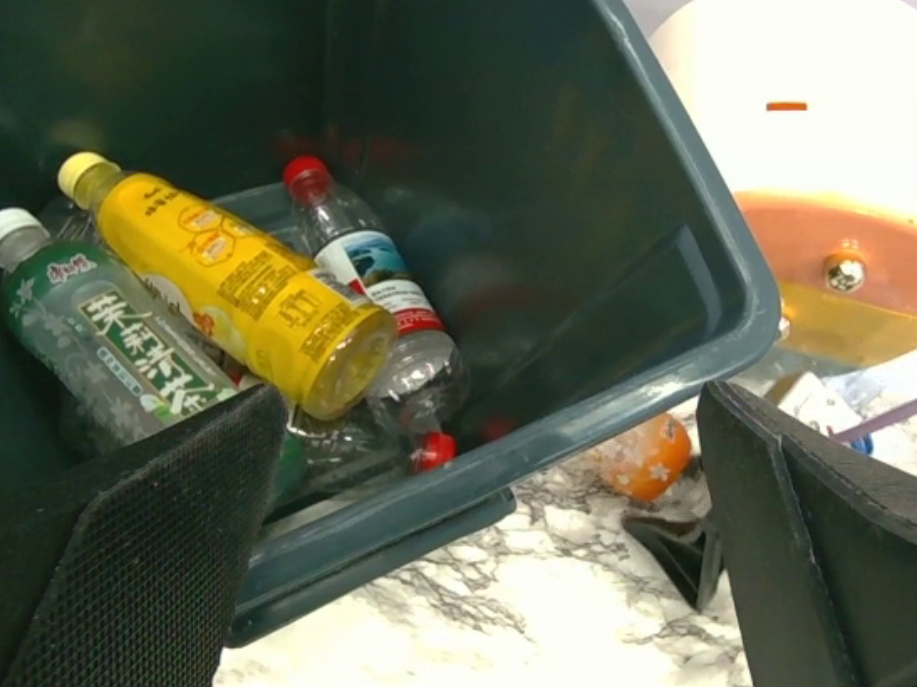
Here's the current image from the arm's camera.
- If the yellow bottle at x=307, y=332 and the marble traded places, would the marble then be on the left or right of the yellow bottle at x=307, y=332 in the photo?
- left
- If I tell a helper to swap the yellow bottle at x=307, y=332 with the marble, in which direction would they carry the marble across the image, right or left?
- left
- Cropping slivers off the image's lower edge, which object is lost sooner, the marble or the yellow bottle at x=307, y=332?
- the marble
